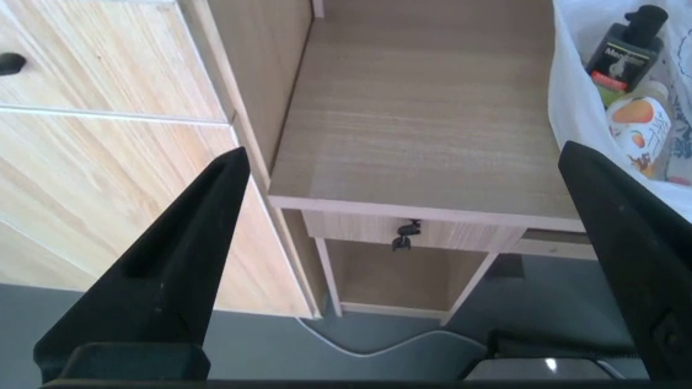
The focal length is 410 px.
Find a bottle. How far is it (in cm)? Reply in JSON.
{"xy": [623, 59], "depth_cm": 46.5}
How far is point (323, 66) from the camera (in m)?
0.561
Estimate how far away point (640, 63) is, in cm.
45.8
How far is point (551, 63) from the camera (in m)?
0.574
